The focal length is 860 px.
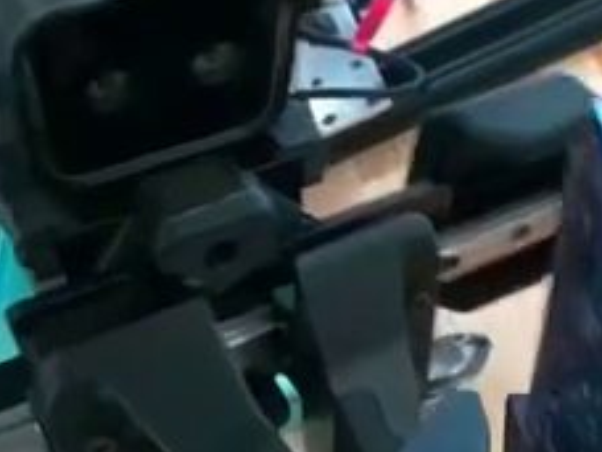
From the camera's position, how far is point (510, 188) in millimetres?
187

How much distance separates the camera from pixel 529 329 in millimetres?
396

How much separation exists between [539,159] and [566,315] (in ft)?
0.41

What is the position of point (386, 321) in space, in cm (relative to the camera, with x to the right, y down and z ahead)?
(1.7, 1.8, 16.3)

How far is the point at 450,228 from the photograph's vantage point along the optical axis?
7.52 inches

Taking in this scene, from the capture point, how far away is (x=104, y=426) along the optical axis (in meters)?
0.15

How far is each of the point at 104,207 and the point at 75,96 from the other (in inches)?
1.00

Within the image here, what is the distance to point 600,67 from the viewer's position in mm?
536

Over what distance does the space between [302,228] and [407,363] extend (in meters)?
0.03

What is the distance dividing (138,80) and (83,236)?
33mm

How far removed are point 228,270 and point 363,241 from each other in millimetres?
27

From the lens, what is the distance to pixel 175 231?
15.8 centimetres

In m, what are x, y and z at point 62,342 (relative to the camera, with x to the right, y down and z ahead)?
(-0.040, 0.020, 0.154)

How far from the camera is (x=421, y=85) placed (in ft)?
1.94

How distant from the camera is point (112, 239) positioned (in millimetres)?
165

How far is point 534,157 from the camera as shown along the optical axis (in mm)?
180

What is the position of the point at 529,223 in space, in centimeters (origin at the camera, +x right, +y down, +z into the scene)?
(5.2, -0.1, 18.9)
